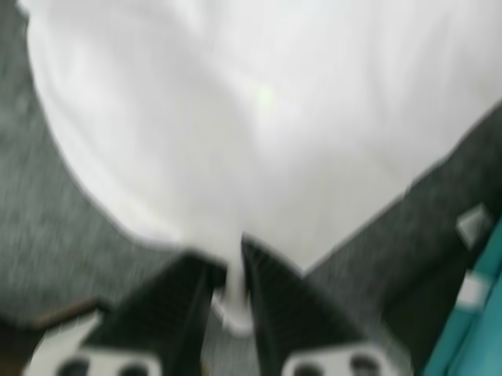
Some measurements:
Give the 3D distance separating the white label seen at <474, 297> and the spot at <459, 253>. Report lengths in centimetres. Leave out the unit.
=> 3
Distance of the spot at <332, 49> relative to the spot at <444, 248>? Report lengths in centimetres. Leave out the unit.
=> 12
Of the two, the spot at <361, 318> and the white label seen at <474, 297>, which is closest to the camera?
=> white label seen at <474, 297>
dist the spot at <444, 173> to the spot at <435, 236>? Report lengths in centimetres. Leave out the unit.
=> 4
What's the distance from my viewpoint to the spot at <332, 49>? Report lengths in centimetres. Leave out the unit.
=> 13
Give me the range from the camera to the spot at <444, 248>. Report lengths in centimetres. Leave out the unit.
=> 18
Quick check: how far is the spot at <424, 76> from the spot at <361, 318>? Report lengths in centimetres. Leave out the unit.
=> 14
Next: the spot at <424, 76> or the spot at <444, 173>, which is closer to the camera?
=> spot at <424, 76>
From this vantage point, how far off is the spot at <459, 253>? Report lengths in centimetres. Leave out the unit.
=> 18
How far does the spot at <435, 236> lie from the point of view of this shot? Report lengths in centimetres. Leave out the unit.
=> 18
